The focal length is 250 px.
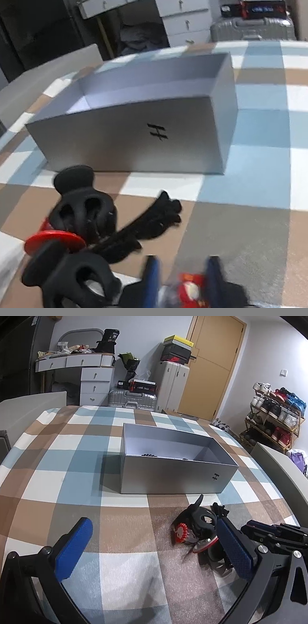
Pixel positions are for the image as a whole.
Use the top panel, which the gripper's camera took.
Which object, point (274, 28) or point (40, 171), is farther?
point (274, 28)

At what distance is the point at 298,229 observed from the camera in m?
0.12

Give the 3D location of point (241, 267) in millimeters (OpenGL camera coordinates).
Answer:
(46, -60, -118)

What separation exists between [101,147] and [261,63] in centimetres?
26.8

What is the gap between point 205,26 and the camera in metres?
1.49

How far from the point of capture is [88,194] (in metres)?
0.16

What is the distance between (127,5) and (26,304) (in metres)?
2.30

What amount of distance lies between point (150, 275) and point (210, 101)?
0.332ft

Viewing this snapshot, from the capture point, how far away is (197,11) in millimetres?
1435

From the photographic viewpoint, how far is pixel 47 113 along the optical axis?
0.25m

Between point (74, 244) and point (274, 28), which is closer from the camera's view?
point (74, 244)

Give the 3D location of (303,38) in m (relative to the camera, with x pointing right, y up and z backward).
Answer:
(0.859, 0.750, -1.203)

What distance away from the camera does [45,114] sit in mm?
244

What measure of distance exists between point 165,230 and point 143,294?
70 millimetres

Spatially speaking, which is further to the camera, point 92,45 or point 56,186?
point 92,45

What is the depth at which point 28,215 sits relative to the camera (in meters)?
0.21

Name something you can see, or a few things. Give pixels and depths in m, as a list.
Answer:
- small red-and-white trinket (191, 294): 0.103 m

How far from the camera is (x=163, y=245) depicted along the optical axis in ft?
0.48
